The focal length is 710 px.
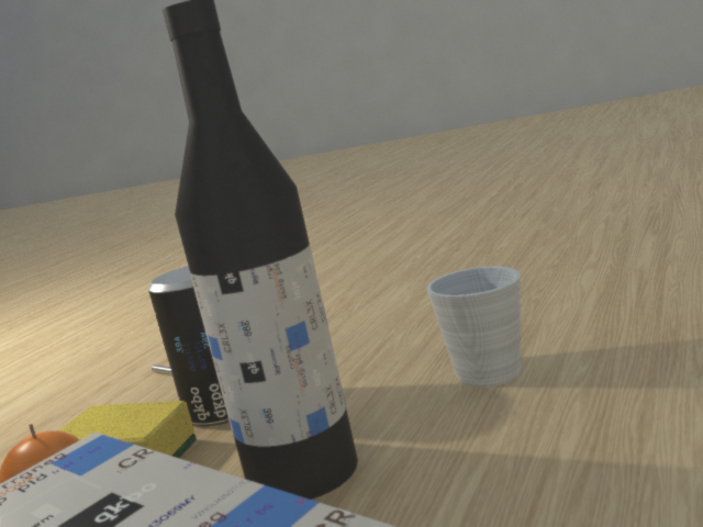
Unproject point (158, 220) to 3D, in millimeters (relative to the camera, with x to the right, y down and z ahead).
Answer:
(-541, -122, 1951)

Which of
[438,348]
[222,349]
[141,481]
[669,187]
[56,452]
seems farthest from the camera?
[669,187]

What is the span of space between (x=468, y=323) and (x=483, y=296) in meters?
0.02

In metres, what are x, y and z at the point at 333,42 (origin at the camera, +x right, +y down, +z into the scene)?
(-0.074, -0.894, 2.851)

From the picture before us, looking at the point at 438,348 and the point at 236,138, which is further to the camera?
the point at 438,348

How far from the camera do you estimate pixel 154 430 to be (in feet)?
1.62

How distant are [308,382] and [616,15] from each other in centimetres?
237.5

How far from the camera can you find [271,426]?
0.42 meters

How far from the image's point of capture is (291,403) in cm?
41.9

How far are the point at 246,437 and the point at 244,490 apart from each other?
8.0 cm

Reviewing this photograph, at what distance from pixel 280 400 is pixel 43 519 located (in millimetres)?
142

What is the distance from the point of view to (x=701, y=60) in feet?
7.76

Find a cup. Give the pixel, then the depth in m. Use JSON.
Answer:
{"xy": [480, 323], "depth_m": 0.518}

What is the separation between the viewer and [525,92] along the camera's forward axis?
261.3cm

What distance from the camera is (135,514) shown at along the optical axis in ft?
1.15

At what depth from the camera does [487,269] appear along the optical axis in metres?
0.57

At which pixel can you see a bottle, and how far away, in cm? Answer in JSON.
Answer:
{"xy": [255, 279], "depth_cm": 40.0}

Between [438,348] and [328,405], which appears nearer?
[328,405]

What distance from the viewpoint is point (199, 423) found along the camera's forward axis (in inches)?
22.15
